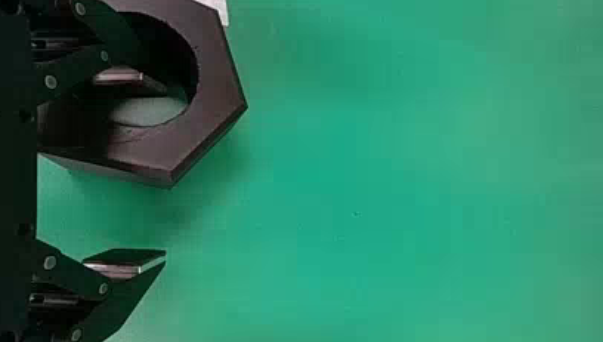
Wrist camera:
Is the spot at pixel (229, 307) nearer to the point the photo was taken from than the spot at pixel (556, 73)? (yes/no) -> Yes
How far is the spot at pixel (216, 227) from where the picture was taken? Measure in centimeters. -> Around 18 cm
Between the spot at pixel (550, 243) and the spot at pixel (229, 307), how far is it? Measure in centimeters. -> Around 31 cm
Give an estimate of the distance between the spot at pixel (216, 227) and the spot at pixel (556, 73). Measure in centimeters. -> Around 40 cm
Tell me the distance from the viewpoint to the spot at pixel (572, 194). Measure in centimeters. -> Around 33 cm
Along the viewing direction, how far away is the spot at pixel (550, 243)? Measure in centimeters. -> Around 31 cm
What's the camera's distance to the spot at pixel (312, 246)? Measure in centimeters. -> Around 20 cm
